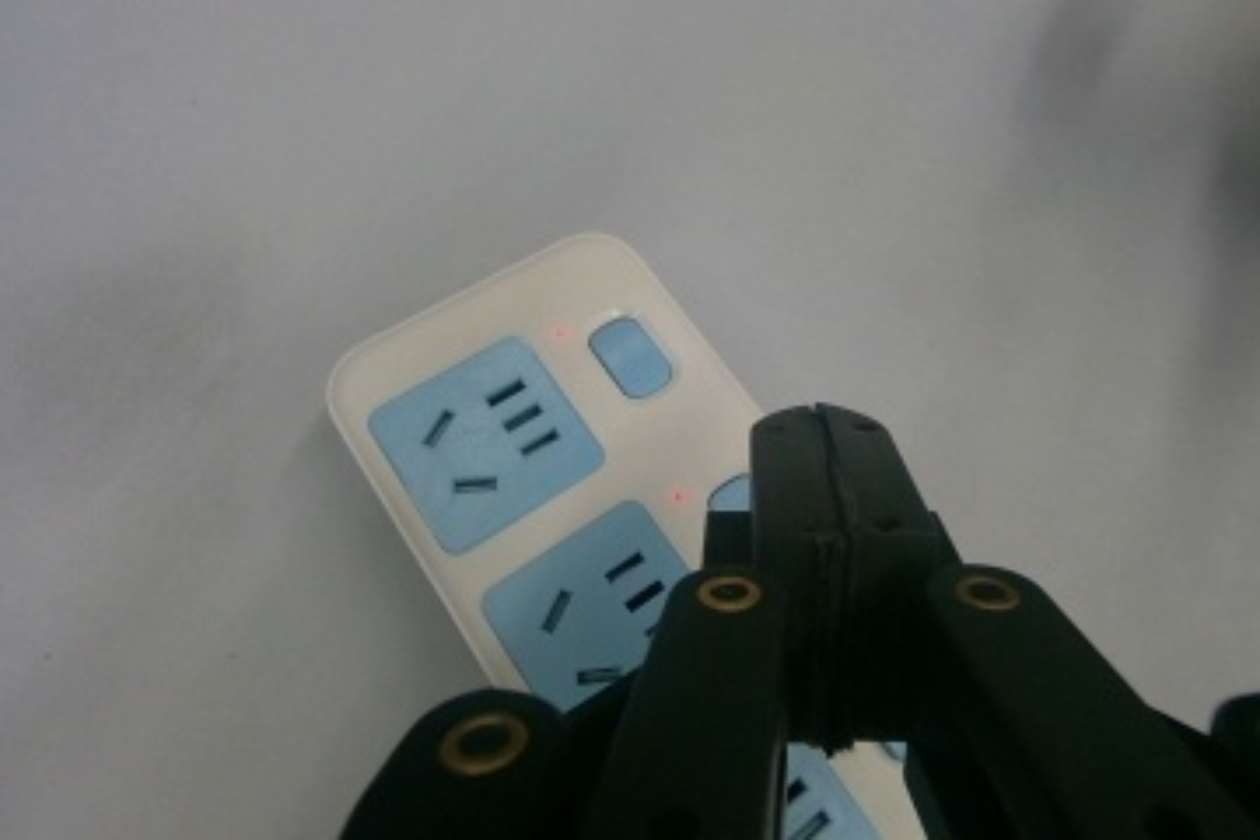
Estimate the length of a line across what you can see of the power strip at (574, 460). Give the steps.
Actual span ~ 6.9 cm
Opposite edges: (415, 556), (727, 368)
Span in pixels = sqrt((727 - 415)**2 + (556 - 368)**2) = 364 px
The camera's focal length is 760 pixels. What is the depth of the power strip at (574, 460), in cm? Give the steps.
Depth = focal length * actual span / span in pixels = 760 * 6.9 / 364 = 14.4 cm
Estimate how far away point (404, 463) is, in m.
0.14
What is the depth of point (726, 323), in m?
0.20
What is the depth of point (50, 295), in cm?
17.6
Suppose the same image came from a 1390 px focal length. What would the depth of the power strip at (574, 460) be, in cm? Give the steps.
Depth = focal length * actual span / span in pixels = 1390 * 6.9 / 364 = 26.3 cm
